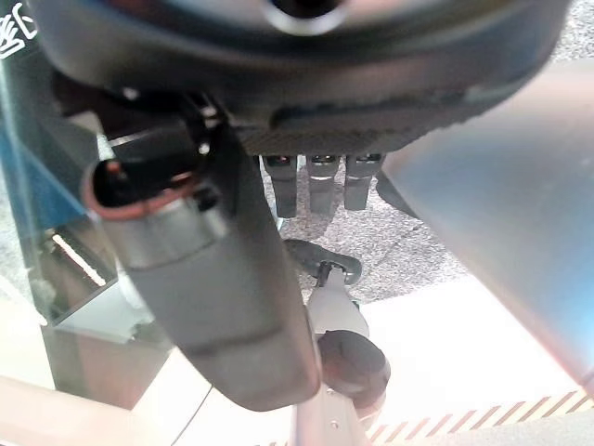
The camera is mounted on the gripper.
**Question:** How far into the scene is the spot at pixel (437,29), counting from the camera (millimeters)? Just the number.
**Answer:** 43

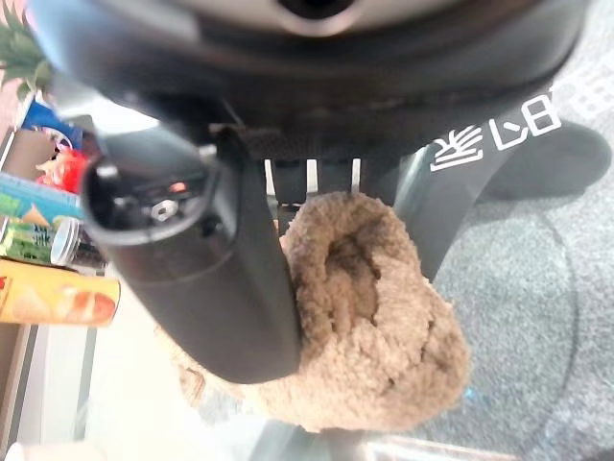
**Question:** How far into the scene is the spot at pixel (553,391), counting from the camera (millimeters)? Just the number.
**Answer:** 124

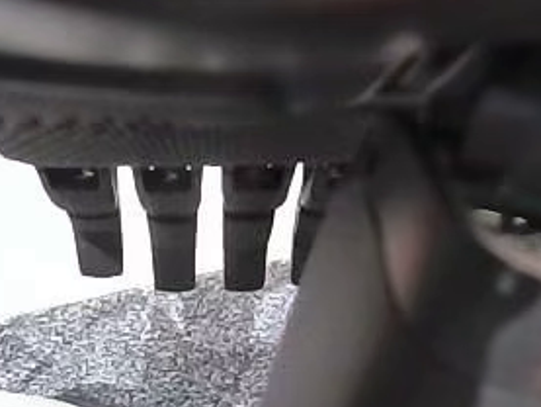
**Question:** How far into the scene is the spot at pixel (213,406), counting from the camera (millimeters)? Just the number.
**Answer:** 495

